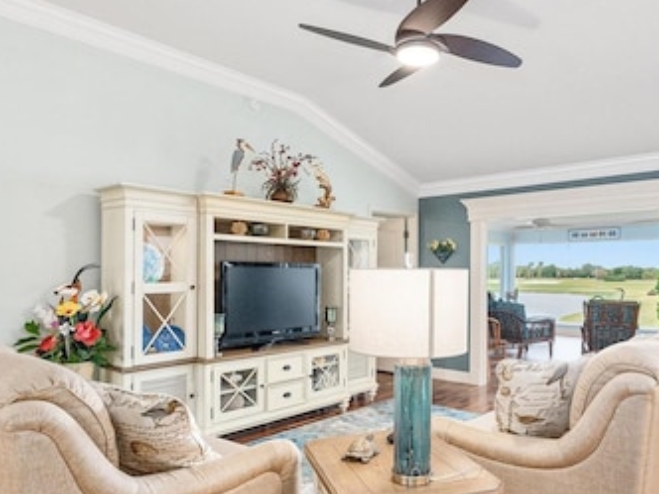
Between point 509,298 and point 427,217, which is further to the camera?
point 509,298

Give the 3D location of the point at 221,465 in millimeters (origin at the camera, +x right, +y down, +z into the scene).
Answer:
(-364, 766, 1862)

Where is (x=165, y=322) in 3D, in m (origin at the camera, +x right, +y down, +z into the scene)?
(-1.12, 0.54, 3.85)

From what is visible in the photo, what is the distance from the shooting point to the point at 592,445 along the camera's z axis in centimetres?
174

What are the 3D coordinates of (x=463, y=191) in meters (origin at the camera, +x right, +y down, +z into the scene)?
(1.63, -0.65, 6.13)

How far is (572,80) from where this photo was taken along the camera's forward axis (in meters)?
3.79

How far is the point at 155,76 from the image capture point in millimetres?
4175

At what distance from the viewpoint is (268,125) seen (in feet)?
15.9

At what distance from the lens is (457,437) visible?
2164 millimetres

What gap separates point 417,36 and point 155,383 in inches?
111

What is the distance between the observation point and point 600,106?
4020 millimetres

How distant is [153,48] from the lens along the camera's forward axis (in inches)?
161

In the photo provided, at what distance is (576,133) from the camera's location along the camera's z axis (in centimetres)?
451

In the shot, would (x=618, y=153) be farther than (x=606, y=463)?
Yes

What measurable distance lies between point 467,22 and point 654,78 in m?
1.47

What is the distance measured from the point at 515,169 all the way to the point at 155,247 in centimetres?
373

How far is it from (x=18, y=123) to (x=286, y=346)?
2.41 m

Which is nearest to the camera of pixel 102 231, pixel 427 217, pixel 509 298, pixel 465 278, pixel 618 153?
pixel 465 278

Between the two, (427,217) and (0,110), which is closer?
(0,110)

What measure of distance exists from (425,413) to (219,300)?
278 centimetres

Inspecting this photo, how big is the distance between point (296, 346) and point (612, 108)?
3256 mm

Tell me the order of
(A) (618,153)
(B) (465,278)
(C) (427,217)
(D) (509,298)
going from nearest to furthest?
1. (B) (465,278)
2. (A) (618,153)
3. (C) (427,217)
4. (D) (509,298)

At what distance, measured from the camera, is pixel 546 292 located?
10.8 m
